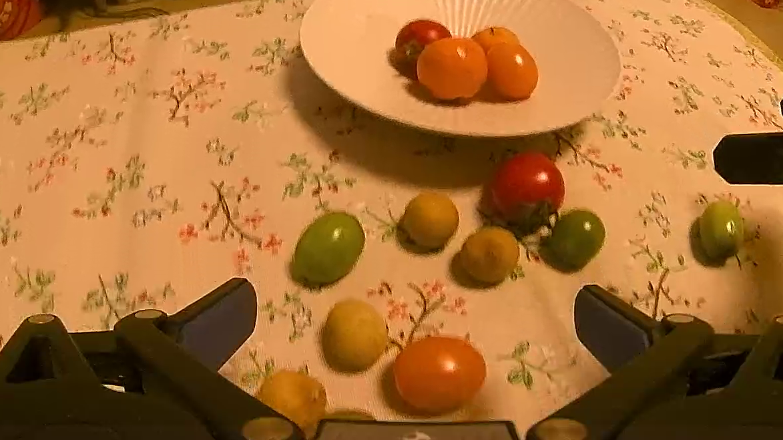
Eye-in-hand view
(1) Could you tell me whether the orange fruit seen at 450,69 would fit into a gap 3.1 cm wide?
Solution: no
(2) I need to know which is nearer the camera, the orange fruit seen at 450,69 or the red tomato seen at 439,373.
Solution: the red tomato
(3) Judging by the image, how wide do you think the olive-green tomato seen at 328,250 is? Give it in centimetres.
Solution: around 2.7 cm
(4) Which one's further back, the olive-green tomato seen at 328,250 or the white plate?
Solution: the white plate
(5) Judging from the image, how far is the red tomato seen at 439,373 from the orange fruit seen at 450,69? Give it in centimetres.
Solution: around 17.5 cm
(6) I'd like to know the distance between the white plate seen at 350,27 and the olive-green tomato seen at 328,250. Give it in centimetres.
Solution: around 18.1 cm
